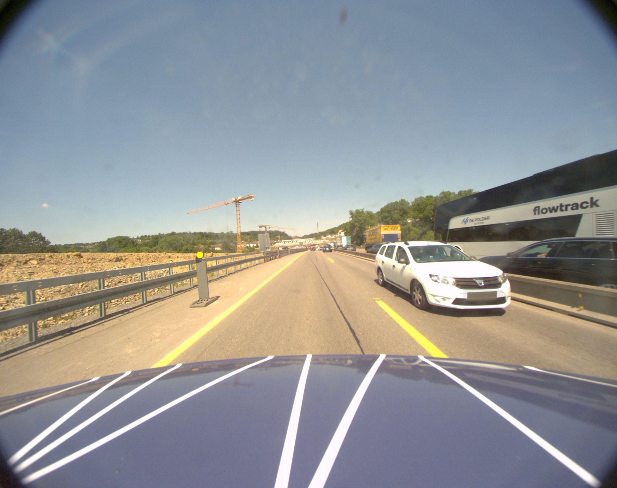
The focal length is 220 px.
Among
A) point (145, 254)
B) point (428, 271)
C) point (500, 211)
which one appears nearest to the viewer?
point (428, 271)

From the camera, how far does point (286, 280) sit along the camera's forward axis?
10326 millimetres

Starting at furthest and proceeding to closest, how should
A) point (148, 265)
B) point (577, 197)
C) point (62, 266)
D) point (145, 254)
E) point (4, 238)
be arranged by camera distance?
1. point (4, 238)
2. point (145, 254)
3. point (148, 265)
4. point (62, 266)
5. point (577, 197)

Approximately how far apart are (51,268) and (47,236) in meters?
86.1

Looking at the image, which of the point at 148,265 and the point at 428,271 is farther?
the point at 148,265

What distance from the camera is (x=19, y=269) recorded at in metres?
9.11

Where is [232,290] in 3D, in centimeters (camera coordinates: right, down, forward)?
(-308, 173, 861)

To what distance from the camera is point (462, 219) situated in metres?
12.3

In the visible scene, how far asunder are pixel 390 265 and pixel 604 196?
6.45m

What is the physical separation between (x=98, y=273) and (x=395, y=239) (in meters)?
27.3

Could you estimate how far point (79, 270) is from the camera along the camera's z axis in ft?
36.6

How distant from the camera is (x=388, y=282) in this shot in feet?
21.2

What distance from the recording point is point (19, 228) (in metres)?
62.0

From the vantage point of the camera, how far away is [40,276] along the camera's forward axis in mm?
9431

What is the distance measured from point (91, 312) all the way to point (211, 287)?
16.4ft

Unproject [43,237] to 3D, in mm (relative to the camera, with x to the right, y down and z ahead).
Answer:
(-78458, -2729, 63947)

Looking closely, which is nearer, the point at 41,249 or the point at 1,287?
the point at 1,287

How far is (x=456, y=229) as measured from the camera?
12.8m

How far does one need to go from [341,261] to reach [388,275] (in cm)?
1255

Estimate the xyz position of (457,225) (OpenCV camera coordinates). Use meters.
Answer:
(8.65, -1.22, 12.71)

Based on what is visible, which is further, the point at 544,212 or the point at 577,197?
the point at 544,212

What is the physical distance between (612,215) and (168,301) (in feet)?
45.1

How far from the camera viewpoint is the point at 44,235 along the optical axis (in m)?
63.8
